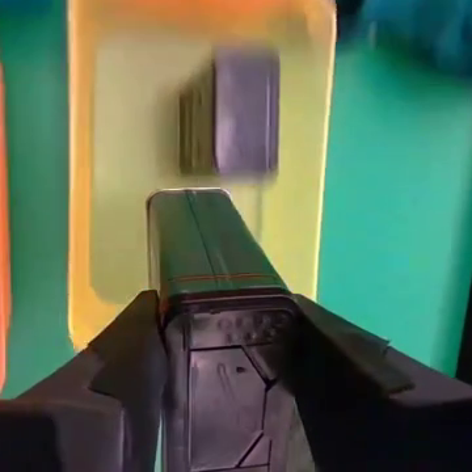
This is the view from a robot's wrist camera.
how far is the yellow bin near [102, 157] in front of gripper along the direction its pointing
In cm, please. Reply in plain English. For the fingertips to be even with the yellow bin near [102, 157], the arm must advance 16.0 cm.
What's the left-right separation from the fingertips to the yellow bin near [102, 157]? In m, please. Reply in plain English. The horizontal offset in the image from the tool tip to the yellow bin near [102, 157] is 0.060 m to the left.
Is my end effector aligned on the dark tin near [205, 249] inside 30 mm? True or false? true
